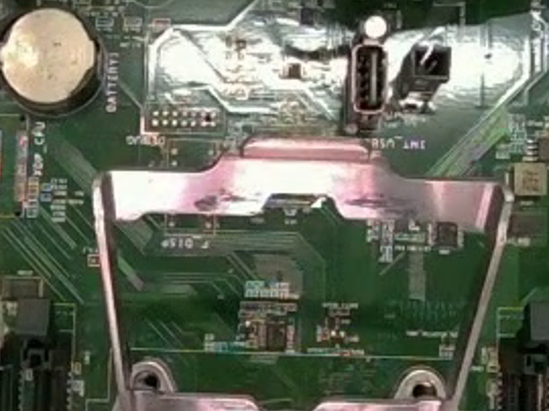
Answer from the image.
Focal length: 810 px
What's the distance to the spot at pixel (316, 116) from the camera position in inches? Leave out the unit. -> 6.7
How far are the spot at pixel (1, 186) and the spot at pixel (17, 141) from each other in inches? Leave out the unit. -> 0.4
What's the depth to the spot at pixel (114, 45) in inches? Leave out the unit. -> 6.8
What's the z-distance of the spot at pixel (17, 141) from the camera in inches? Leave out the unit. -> 6.7
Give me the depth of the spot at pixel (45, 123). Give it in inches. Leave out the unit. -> 6.7
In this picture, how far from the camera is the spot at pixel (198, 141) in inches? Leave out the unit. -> 6.7
